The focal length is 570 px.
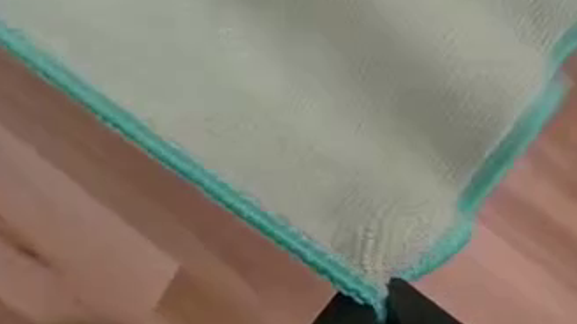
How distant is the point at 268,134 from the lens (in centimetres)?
20.7

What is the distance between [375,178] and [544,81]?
64 mm

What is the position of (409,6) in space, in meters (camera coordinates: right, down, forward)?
(0.039, -0.049, 0.184)

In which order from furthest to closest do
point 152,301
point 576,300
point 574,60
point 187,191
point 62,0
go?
point 152,301
point 187,191
point 62,0
point 576,300
point 574,60

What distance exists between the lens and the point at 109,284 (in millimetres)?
270

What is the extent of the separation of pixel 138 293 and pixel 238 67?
0.123 meters

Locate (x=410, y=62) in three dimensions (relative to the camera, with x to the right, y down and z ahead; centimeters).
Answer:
(4.1, -3.3, 18.9)

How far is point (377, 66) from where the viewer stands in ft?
0.632

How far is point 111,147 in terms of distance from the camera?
9.70 inches

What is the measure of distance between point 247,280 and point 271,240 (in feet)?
0.086

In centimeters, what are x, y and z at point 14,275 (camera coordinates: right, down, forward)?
(-13.7, 5.7, 29.1)

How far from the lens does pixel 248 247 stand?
237 mm

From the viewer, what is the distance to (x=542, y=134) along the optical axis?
0.604 ft

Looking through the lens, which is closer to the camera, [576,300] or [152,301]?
[576,300]

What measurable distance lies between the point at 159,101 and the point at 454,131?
10.6 centimetres

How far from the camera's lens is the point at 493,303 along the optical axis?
20.7 centimetres

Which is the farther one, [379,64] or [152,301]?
[152,301]

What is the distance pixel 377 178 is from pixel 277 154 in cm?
3.7

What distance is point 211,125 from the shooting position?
211 millimetres

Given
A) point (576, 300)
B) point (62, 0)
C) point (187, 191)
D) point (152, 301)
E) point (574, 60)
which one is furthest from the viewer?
point (152, 301)

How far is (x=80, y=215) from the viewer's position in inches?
10.39

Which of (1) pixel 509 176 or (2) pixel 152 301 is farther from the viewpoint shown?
(2) pixel 152 301

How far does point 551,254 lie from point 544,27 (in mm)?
78
